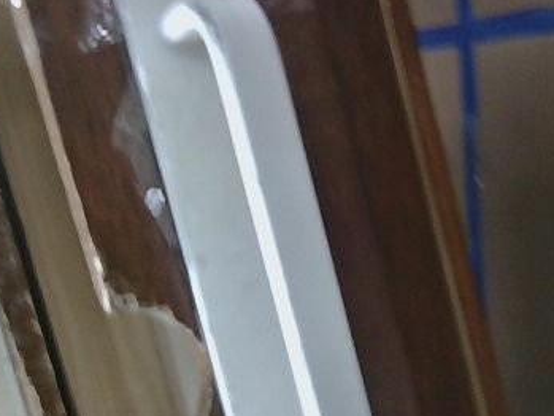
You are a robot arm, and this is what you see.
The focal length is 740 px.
1. Would you say the point at x=553, y=18 or the point at x=450, y=51 is farther from the camera?
point at x=450, y=51
2. Is the point at x=305, y=372 nearer to the point the photo was taken from than the point at x=494, y=373?
yes
3. Is the point at x=299, y=327 more remote from the camera than the point at x=532, y=51?
no
